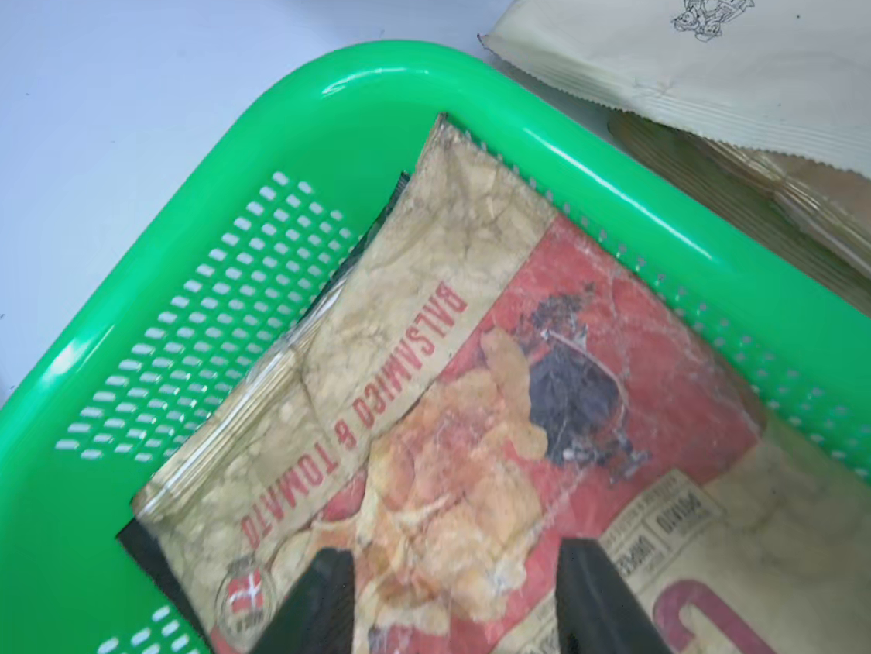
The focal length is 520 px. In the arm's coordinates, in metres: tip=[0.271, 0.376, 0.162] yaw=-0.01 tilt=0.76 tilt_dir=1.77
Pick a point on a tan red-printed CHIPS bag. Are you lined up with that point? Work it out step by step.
Tan red-printed CHIPS bag: pixel (495, 405)
Going straight down, the gripper lands at: (472, 494)
Offset right in the image ≈ 0.010 m
Offset up in the image ≈ 0.028 m
Image right, in the arm's axes = (cos(yaw), sin(yaw)) = (cos(-0.01), sin(-0.01)) = (1.000, -0.010)
Image up, in the arm's axes = (-sin(yaw), cos(yaw)) = (0.010, 1.000)
Move = offset right × image right + offset up × image up = 0.010 × (1.000, -0.010) + 0.028 × (0.010, 1.000) = (0.010, 0.028) m
Target = tip + move = (0.271, 0.376) + (0.010, 0.028) = (0.281, 0.404) m
Length of the move = √(0.010² + 0.028²) = 0.030 m
Lined up (within 0.02 m)? 0.030 ≥ 0.02, so no
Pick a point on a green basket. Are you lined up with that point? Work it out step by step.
Green basket: pixel (51, 624)
Going straight down, the gripper lands at: (472, 494)
Offset right in the image ≈ -0.151 m
Offset up in the image ≈ -0.044 m
Image right, in the arm's axes = (cos(yaw), sin(yaw)) = (cos(-0.01), sin(-0.01)) = (1.000, -0.010)
Image up, in the arm's axes = (-sin(yaw), cos(yaw)) = (0.010, 1.000)
Move = offset right × image right + offset up × image up = -0.151 × (1.000, -0.010) + (-0.044) × (0.010, 1.000) = (-0.151, -0.042) m
Target = tip + move = (0.271, 0.376) + (-0.151, -0.042) = (0.120, 0.334) m
Length of the move = √((-0.151)² + (-0.042)²) = 0.157 m
Lined up (within 0.02 m)? 0.157 ≥ 0.02, so no
